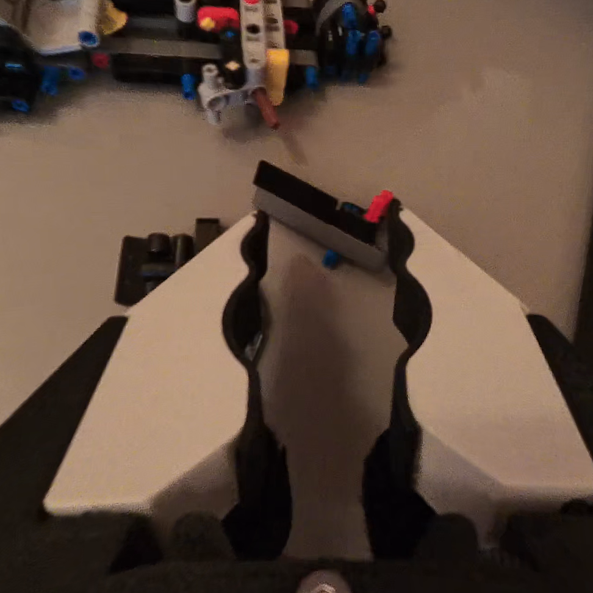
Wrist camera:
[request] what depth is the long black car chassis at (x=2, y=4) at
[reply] The z-distance from the camera to the long black car chassis at (x=2, y=4) is 161 millimetres.
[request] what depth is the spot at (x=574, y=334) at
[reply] The z-distance from the camera to the spot at (x=574, y=334) is 183 millimetres.
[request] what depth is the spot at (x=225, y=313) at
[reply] The z-distance from the camera to the spot at (x=225, y=313) is 95 millimetres.
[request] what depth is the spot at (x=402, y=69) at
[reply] The z-distance from the camera to the spot at (x=402, y=69) is 213 millimetres.
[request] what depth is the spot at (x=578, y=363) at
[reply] The z-distance from the camera to the spot at (x=578, y=363) is 80 millimetres.
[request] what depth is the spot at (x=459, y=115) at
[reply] The z-distance from the camera to the spot at (x=459, y=115) is 209 millimetres.
